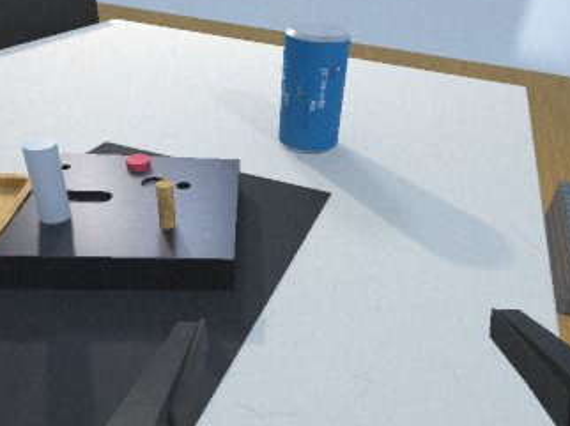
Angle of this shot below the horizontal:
32°
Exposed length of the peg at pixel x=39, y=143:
6 centimeters
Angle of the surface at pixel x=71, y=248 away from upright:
88°
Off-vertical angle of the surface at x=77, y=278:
0°
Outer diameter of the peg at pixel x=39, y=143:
2 centimeters
